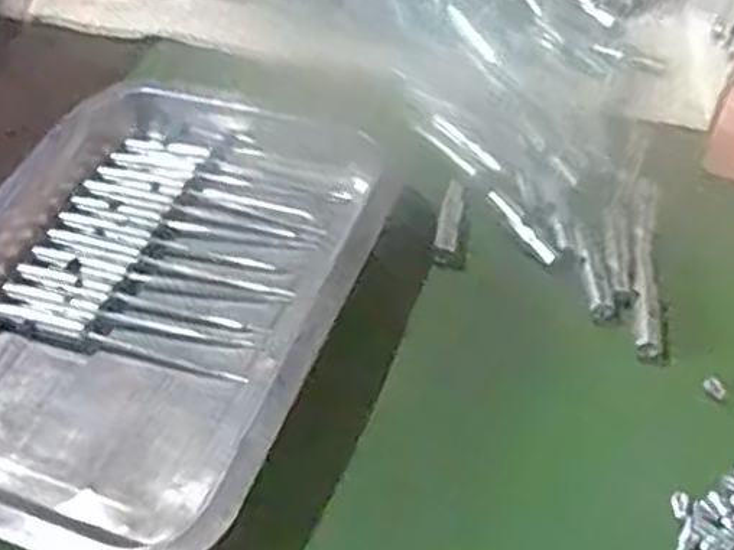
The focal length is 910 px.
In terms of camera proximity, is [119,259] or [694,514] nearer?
[694,514]

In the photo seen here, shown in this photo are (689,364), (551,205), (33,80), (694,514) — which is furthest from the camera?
(33,80)

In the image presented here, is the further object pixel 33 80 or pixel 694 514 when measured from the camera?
pixel 33 80

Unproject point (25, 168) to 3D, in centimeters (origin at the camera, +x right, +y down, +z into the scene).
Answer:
(-17.7, -5.5, 46.4)

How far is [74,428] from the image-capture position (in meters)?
0.391

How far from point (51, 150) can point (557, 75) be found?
283 mm

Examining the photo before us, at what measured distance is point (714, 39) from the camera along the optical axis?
21.48 inches

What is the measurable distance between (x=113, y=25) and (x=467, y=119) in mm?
255

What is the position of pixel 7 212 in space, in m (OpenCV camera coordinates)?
(-0.182, -0.031, 0.455)

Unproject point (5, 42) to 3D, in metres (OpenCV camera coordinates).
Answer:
(-0.242, -0.156, 0.599)

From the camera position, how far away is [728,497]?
14.17 inches

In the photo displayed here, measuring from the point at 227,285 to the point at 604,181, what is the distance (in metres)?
0.196

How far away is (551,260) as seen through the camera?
0.441 metres

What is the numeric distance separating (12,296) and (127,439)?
0.328 ft

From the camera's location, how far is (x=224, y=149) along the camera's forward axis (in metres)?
0.495

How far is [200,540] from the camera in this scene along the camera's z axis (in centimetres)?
32.1

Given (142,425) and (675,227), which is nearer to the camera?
(142,425)

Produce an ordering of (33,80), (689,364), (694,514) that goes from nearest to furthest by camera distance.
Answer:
(694,514) < (689,364) < (33,80)

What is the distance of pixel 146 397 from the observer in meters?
0.399

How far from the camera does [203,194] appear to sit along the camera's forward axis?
477mm

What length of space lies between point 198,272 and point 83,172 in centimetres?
9.8

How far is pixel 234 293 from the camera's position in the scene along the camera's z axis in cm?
43.8

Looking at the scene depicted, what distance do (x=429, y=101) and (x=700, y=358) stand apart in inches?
7.77
